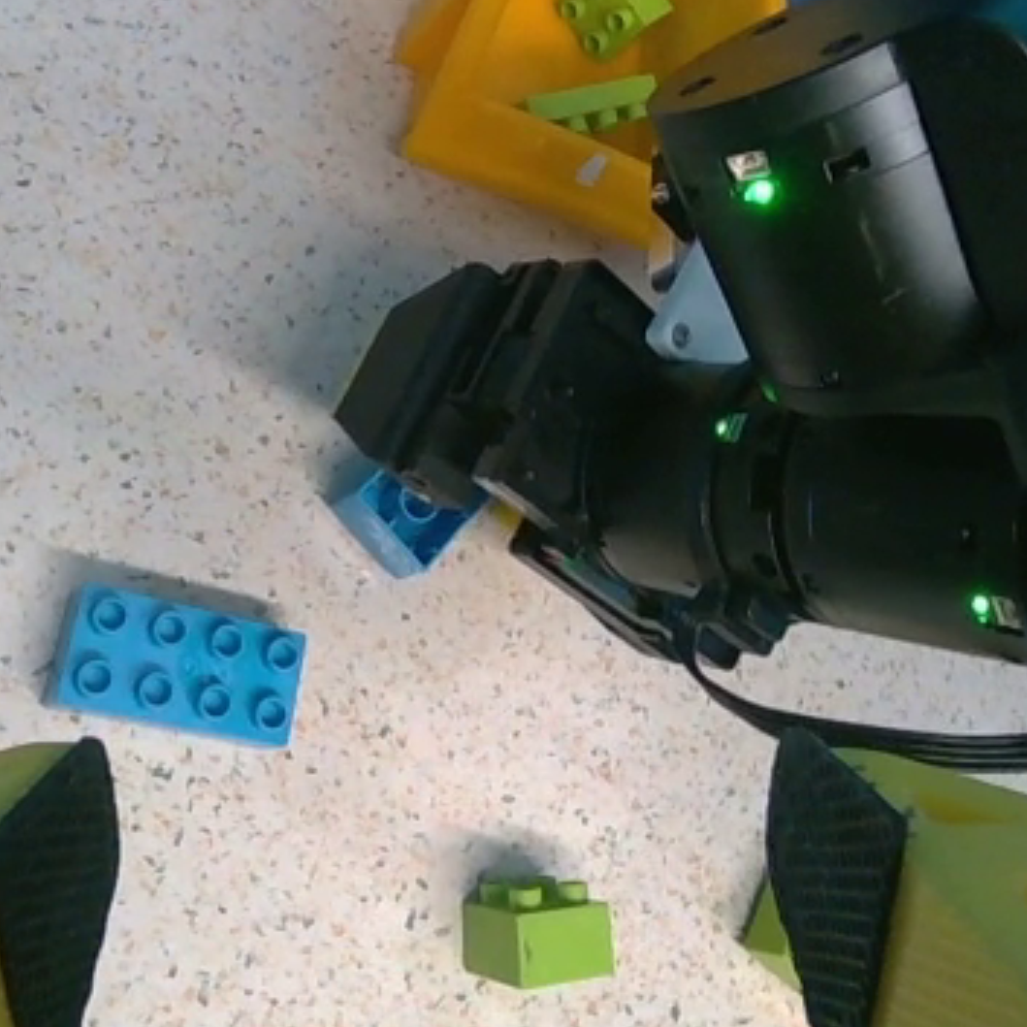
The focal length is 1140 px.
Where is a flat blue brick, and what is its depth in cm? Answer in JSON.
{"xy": [176, 661], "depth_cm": 29.9}
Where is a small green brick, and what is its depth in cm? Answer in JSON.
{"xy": [536, 929], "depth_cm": 31.1}
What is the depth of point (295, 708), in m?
0.312
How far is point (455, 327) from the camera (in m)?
0.287
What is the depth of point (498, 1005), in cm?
33.3
